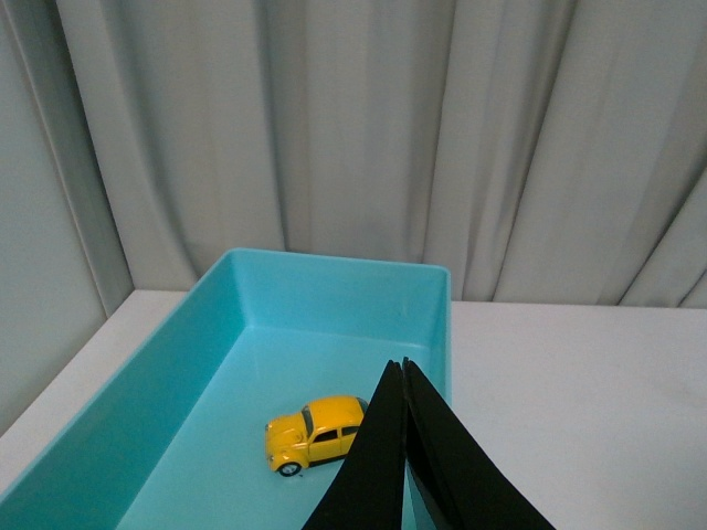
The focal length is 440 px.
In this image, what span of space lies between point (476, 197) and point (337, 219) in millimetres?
156

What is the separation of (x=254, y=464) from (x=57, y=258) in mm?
294

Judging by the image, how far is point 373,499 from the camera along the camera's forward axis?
0.061m

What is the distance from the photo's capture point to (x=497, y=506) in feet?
0.198

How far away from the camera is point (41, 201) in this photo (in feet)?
1.382

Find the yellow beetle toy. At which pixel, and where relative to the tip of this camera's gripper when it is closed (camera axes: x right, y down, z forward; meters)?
(313, 433), offset (-0.040, 0.104, 0.239)

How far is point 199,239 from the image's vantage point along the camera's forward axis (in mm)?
541

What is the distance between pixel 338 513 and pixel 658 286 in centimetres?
61.8

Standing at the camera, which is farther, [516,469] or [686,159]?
[686,159]

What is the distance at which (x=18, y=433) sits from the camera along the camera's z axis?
15.53 inches

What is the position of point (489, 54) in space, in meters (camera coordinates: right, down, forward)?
(0.122, -0.193, 0.389)

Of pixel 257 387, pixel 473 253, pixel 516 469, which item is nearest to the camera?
pixel 516 469

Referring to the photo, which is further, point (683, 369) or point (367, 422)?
point (683, 369)

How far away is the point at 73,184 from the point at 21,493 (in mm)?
322

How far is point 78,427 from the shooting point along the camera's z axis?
277mm

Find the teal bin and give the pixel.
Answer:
(331, 271)

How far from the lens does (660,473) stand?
0.370 meters

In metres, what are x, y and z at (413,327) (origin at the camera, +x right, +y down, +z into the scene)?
(0.067, 0.062, 0.490)

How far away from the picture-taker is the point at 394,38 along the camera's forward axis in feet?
1.299
